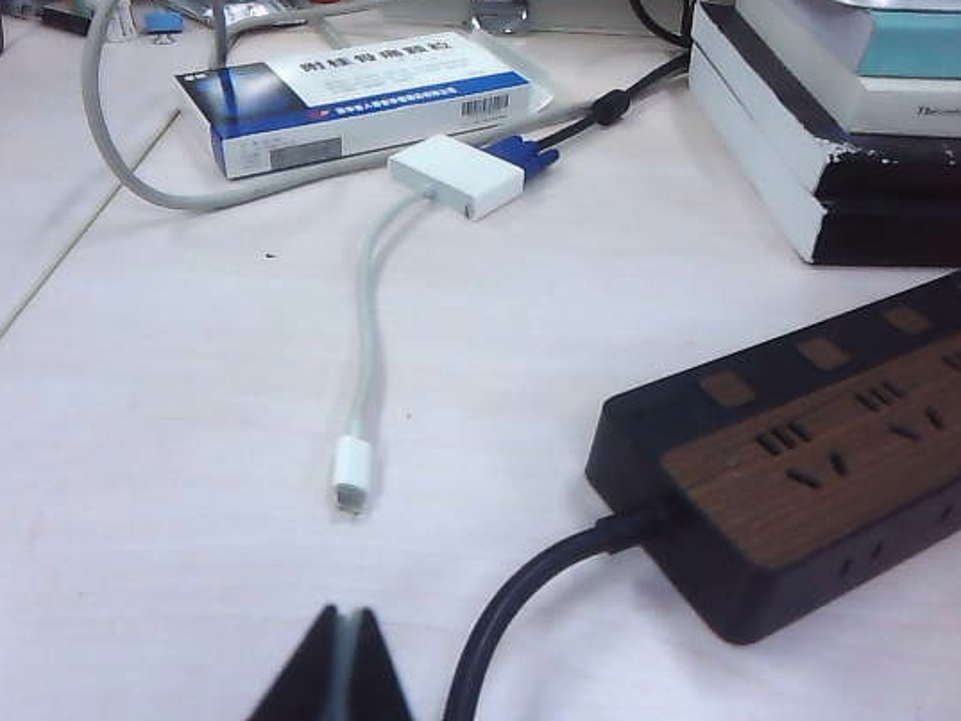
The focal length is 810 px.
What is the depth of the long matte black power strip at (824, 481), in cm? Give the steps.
Physical size ~ 7.8 cm
Endpoints: (773, 341), (860, 581)
Size in pixels = sqrt((860 - 773)**2 + (581 - 341)**2) = 255 px
Distance = focal length * physical size / size in pixels = 810 * 7.8 / 255 = 24.8 cm
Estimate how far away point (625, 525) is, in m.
0.233
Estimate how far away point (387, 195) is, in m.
0.420
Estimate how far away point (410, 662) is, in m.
0.217
